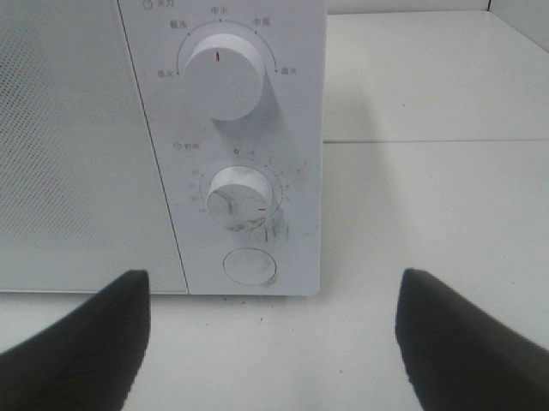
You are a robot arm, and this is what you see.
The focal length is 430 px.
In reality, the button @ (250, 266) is 36 mm wide.
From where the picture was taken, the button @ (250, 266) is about 288 mm away.
